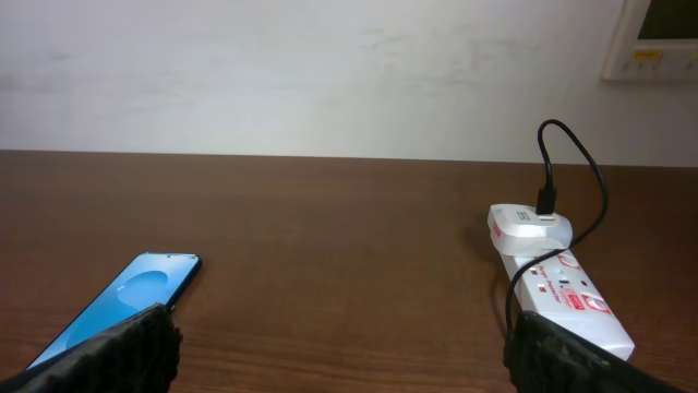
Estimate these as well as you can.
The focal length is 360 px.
hmm, the phone... left of my hand or right?
Left
Under 50 cm from my fingertips to the white adapter?
Yes
What distance along the pointing axis separates the jaws from the phone? No need to be exact.
21 cm
